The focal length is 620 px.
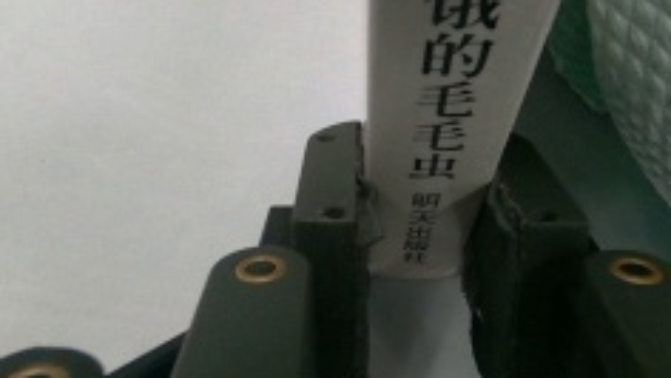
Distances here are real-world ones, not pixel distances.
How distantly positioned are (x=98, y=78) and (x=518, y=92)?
92 millimetres

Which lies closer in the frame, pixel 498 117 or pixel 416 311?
pixel 498 117

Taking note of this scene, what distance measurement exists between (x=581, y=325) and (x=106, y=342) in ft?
0.245

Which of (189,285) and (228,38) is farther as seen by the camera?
(228,38)

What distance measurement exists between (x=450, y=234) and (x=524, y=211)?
0.018 m

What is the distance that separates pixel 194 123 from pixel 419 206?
0.056 metres

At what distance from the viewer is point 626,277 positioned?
69 mm

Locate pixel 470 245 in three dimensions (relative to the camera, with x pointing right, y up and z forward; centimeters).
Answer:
(2.0, -0.9, 9.2)

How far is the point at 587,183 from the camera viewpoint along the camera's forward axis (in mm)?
116

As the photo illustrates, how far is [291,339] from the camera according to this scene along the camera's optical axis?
6.1 cm

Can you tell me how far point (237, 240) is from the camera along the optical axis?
0.366 ft

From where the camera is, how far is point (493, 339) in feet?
0.275

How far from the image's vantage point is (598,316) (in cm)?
6.5

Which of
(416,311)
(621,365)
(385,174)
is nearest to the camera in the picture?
(621,365)

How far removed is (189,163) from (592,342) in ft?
0.263

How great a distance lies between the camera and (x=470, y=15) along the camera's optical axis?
0.193 ft

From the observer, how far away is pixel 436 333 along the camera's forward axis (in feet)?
0.337

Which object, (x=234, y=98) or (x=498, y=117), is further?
(x=234, y=98)

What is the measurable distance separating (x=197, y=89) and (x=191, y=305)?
0.045 metres

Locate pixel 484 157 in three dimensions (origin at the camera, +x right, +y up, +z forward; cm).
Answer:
(1.9, 0.4, 7.8)

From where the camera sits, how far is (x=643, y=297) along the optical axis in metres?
0.065

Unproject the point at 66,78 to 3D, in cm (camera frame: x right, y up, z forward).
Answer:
(-5.4, 2.3, 12.8)

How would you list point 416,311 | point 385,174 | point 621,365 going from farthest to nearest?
point 416,311 → point 385,174 → point 621,365
